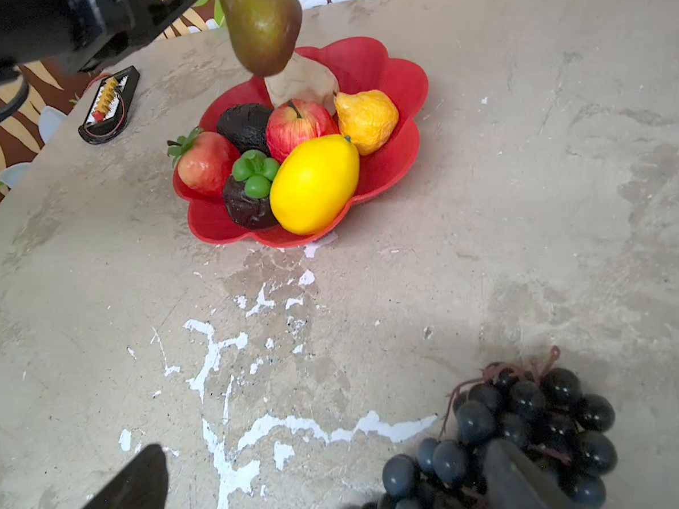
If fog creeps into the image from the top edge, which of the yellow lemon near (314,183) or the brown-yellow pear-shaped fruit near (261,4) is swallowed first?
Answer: the brown-yellow pear-shaped fruit
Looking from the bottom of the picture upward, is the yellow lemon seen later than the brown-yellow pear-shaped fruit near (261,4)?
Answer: no
